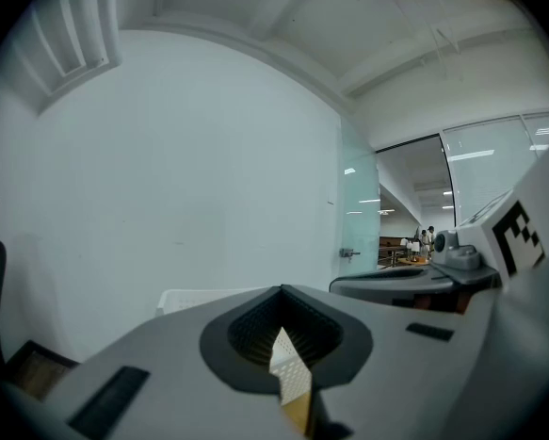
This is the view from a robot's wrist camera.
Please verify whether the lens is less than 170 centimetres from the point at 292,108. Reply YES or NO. YES
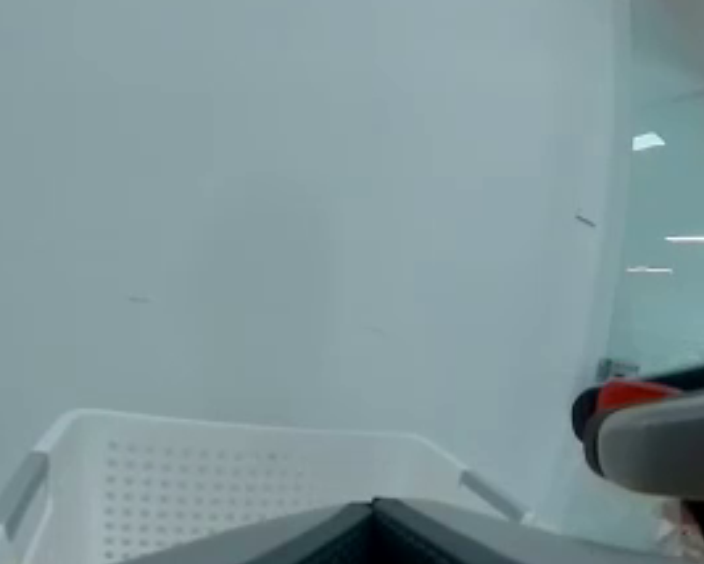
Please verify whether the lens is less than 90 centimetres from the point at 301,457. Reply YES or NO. YES
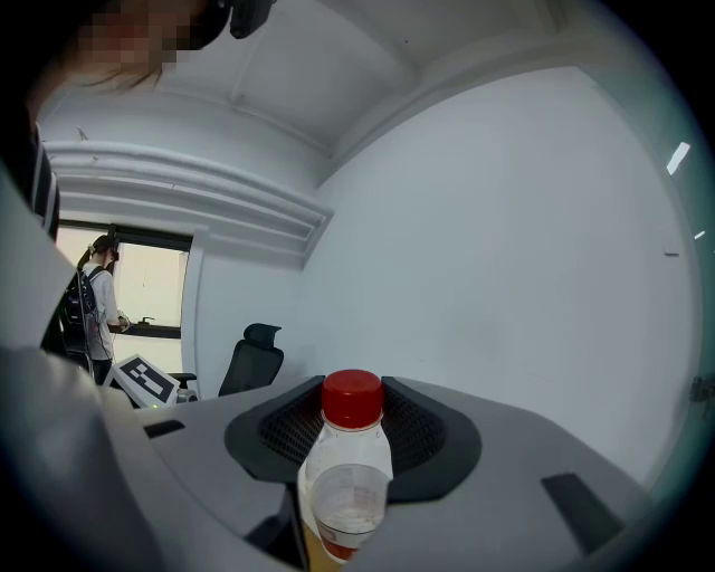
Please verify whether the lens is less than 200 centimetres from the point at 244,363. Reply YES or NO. YES
